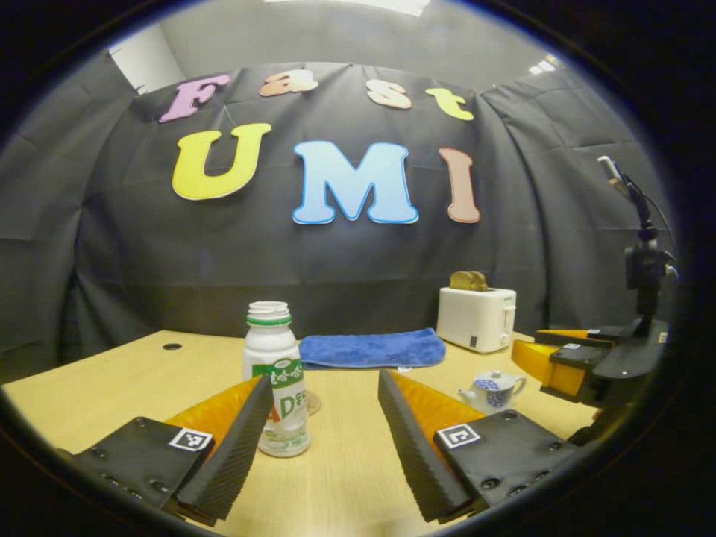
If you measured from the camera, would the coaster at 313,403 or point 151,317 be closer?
coaster at 313,403

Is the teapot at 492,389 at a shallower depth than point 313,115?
yes

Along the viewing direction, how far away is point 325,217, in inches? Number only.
24.2

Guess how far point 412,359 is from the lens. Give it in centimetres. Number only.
44.8

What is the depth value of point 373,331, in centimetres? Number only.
66.1

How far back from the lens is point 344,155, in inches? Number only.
24.8

